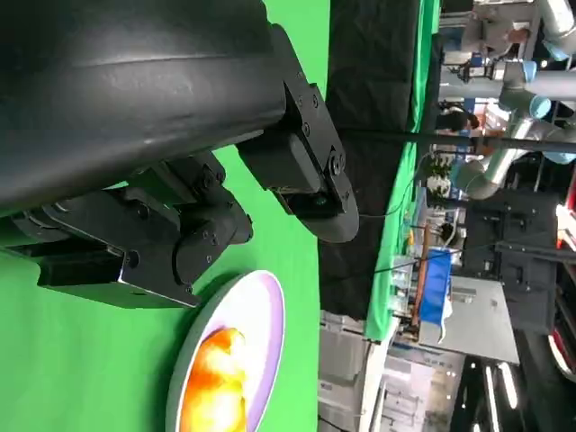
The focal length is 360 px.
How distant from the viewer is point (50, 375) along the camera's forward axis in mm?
183

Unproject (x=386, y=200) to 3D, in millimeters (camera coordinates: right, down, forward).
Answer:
(261, -48, 990)

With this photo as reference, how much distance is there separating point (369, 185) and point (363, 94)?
247 millimetres

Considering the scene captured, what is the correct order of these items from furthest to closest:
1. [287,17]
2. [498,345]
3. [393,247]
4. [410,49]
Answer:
[498,345]
[393,247]
[410,49]
[287,17]

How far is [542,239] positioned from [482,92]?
1339mm

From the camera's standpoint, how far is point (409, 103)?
877 millimetres

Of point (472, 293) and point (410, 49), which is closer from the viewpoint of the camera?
point (410, 49)

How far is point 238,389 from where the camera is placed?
294mm

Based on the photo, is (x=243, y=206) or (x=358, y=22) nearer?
(x=243, y=206)

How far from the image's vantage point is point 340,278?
1129mm

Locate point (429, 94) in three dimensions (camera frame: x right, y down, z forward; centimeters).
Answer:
(43.3, -39.2, 111.5)

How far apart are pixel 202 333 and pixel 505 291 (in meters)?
2.456

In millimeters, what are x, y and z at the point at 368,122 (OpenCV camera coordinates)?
(199, -250, 933)

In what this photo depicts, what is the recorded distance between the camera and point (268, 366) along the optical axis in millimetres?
425

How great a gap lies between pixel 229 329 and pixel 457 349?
4.338 ft

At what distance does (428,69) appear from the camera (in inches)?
42.19

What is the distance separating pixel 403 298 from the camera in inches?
45.86

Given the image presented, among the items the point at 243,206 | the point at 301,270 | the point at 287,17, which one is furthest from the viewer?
the point at 301,270

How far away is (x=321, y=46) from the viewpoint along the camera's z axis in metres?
0.519

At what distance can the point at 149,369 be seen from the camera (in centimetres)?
25.4

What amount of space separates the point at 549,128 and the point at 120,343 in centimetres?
171.6

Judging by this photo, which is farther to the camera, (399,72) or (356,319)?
(356,319)

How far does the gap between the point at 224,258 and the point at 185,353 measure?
0.095 metres
